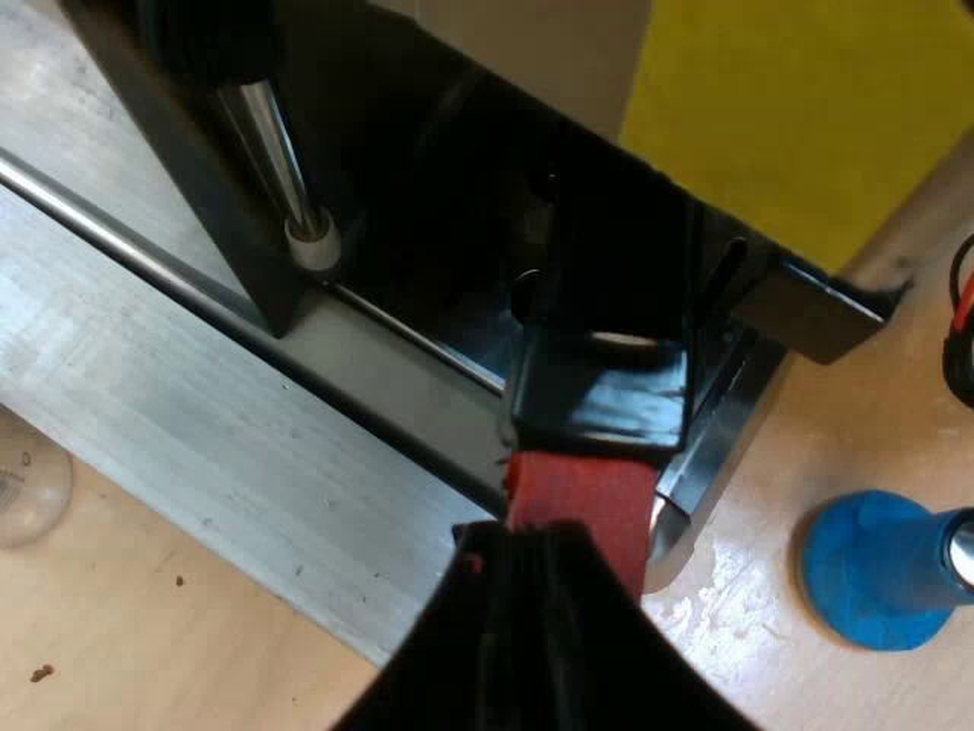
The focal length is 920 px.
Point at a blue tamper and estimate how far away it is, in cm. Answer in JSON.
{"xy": [866, 571], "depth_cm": 28.3}
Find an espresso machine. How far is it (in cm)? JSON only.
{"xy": [793, 122], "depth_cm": 7.5}
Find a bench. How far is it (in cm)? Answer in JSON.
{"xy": [761, 655], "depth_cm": 29.7}
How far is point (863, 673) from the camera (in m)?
0.297
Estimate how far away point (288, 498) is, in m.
0.252
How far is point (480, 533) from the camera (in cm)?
11.1
